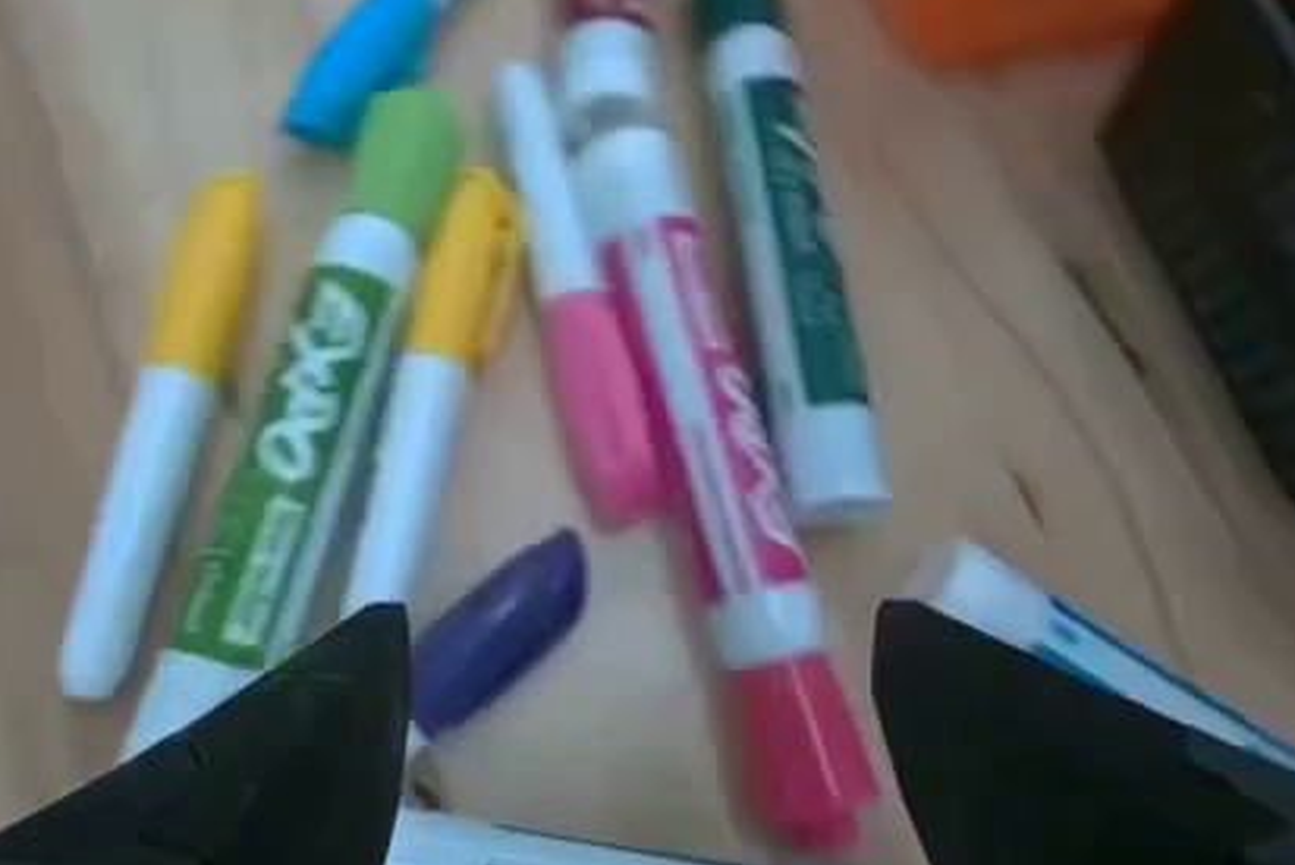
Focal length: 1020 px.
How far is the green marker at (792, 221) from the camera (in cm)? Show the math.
Actual size ~ 1.5 cm
Opposite edges: (741, 232), (828, 215)
Size in the image = sqrt((828 - 741)**2 + (232 - 215)**2) = 89 px
Depth = focal length * actual size / size in the image = 1020 * 1.5 / 89 = 17.2 cm
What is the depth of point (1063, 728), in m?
0.074
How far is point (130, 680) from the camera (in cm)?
15.4
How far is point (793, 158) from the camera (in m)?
0.180
